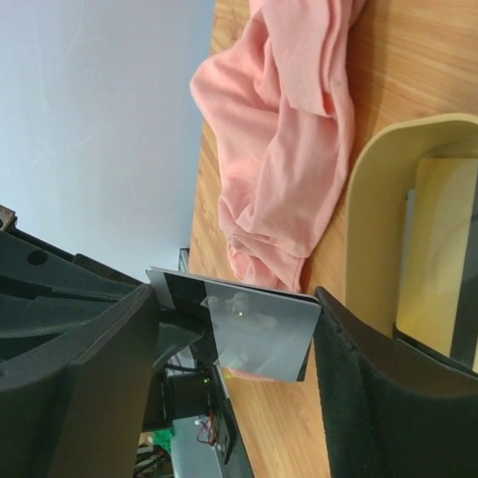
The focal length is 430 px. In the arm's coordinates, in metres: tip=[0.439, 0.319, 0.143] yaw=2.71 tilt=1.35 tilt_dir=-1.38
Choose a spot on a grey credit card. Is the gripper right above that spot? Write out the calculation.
Grey credit card: pixel (265, 319)
Spot straight below the gripper: (233, 292)
Error right in the image ~ 0.008 m
Error up in the image ~ -0.008 m
Image right, in the arm's axes = (cos(yaw), sin(yaw)) = (cos(2.71), sin(2.71)) = (-0.908, 0.418)
Image up, in the arm's axes = (-sin(yaw), cos(yaw)) = (-0.418, -0.908)
Move = error right * image right + error up * image up = 0.008 * (-0.908, 0.418) + (-0.008) * (-0.418, -0.908) = (-0.004, 0.011) m
Goal = tip + move = (0.439, 0.319) + (-0.004, 0.011) = (0.435, 0.330) m
Length of the move = sqrt((-0.004)**2 + 0.011**2) = 0.012 m
Lined up (within 0.02 m)? 0.012 < 0.02, so yes
